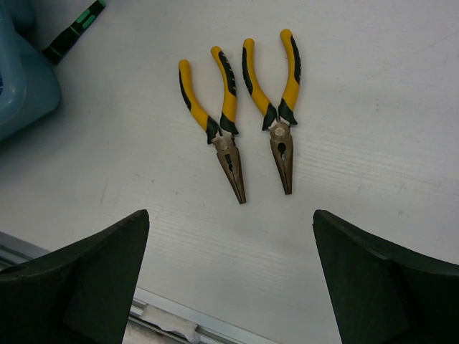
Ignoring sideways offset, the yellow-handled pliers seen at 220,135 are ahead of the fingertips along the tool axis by one hundred thirty-six millimetres.
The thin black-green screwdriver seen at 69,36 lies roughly three hundred forty-four millimetres from the fingertips.
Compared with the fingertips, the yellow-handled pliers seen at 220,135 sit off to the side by nine millimetres to the left.
